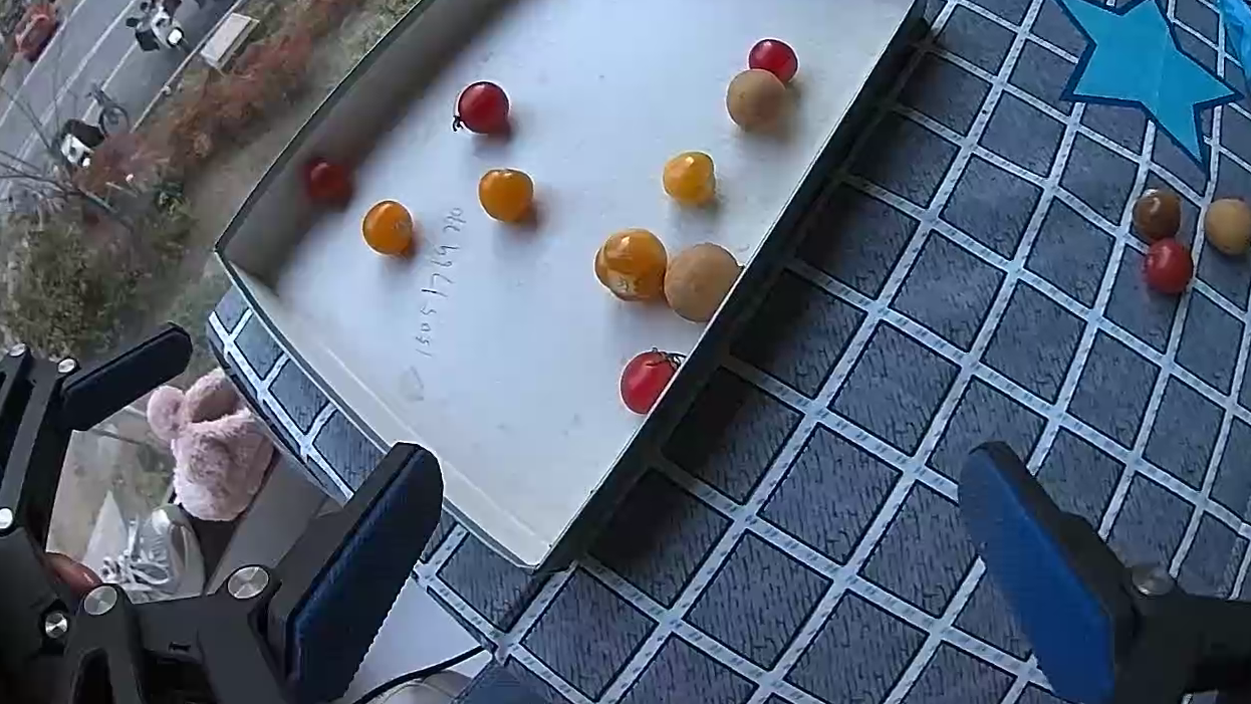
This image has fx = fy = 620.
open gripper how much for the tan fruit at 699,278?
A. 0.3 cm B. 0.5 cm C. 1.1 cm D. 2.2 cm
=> D.
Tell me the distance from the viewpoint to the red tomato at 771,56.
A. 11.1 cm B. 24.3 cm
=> B.
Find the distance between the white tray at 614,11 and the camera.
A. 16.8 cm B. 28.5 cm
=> B.
